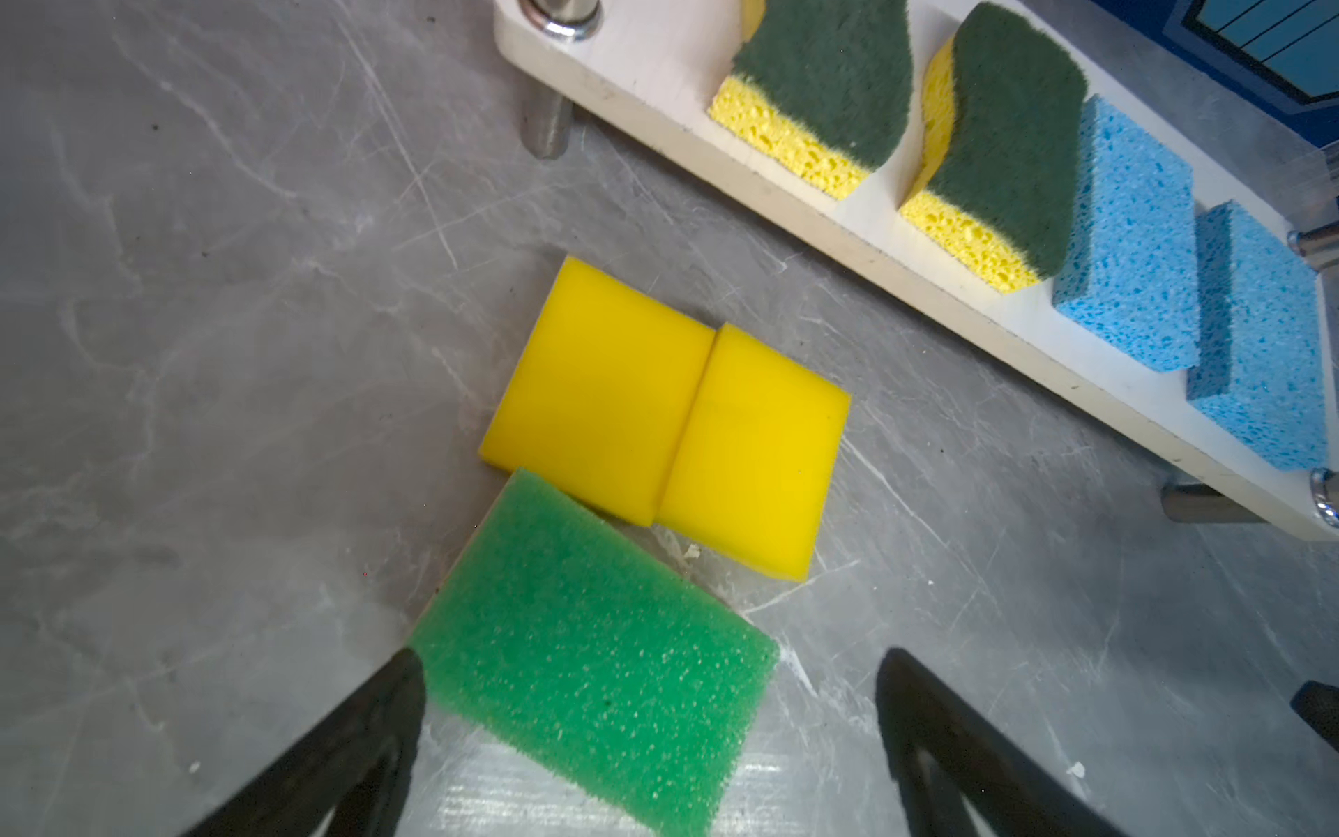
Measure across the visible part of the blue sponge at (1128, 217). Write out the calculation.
True span ≈ 12.2 cm
Opposite edges: (1124, 352), (1132, 120)
Apparent span = √((1132 - 1124)² + (352 - 120)²) = 232 px
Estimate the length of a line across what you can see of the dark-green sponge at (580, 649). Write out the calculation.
True span ≈ 11.3 cm
Opposite edges: (454, 568), (739, 750)
Apparent span = √((739 - 454)² + (750 - 568)²) = 338 px
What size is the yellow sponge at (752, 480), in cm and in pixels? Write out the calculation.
True span ≈ 8.5 cm
Opposite edges: (729, 555), (790, 360)
Apparent span = √((790 - 729)² + (555 - 360)²) = 204 px
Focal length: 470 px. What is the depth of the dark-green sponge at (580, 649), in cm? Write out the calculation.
Depth = focal length × true span / apparent span = 470 × 11.3 / 338 = 15.7 cm
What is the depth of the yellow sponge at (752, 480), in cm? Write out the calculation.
Depth = focal length × true span / apparent span = 470 × 8.5 / 204 = 19.6 cm
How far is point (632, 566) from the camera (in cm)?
16.3
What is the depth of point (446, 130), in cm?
21.7
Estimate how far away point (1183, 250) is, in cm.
23.8
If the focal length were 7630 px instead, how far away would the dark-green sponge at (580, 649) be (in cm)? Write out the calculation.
Depth = focal length × true span / apparent span = 7630 × 11.3 / 338 = 255.1 cm
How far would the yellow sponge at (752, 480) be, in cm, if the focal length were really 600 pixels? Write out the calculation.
Depth = focal length × true span / apparent span = 600 × 8.5 / 204 = 25.0 cm
